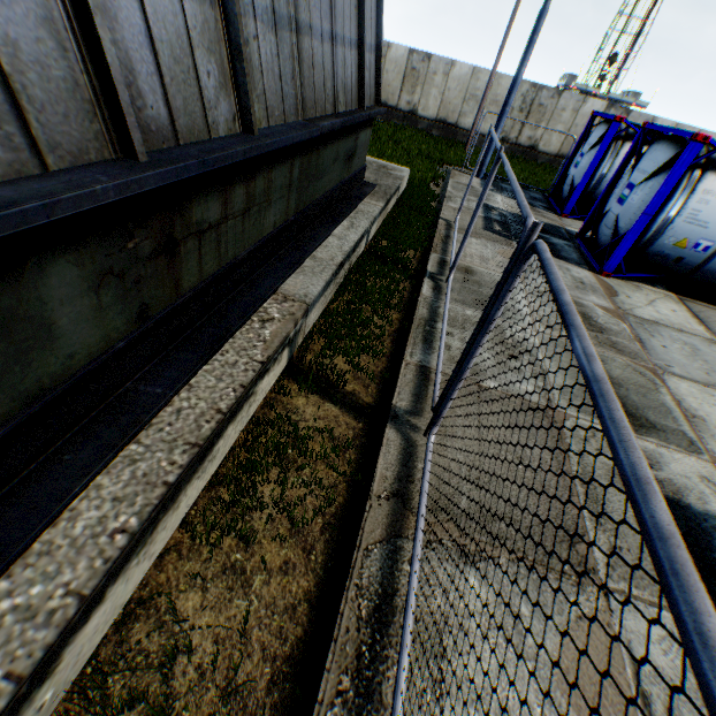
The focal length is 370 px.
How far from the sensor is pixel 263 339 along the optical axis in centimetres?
360

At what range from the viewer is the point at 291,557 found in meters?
2.78

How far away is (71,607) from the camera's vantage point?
176 centimetres

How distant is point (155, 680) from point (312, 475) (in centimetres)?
165

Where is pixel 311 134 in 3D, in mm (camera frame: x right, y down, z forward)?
(-538, -2562, 4242)

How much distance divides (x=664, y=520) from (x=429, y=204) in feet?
36.3

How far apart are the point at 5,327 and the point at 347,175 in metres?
6.69

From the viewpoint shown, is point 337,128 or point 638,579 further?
point 337,128

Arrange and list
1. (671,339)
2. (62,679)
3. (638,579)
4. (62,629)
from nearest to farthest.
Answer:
(62,629) < (62,679) < (638,579) < (671,339)

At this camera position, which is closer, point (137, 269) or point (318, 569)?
point (137, 269)

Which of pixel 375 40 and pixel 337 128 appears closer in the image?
pixel 337 128

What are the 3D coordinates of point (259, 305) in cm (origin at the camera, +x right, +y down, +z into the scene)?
(-106, -56, 395)

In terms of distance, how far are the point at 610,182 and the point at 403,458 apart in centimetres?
1091

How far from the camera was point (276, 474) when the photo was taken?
327cm

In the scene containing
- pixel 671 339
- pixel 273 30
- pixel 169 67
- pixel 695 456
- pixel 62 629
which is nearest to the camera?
pixel 62 629

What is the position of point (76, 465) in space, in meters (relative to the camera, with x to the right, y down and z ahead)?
(-1.72, 0.66, 2.23)

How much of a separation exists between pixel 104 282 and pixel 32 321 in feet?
1.59

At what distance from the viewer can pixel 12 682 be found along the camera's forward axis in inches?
60.3

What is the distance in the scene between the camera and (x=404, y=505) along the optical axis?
3.11 m

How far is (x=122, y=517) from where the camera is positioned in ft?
6.91

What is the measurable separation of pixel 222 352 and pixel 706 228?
10165mm

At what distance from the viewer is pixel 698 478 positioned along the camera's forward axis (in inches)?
164

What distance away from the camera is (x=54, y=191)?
166 cm
